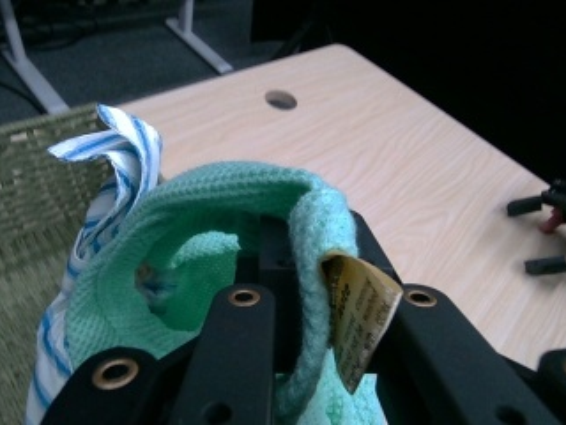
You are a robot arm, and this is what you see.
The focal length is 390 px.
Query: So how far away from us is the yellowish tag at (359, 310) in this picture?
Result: 71 mm
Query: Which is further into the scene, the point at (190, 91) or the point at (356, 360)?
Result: the point at (190, 91)
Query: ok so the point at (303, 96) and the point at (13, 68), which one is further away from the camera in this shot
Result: the point at (13, 68)
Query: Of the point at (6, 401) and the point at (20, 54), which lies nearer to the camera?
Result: the point at (6, 401)
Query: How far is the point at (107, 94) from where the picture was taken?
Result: 1516 mm
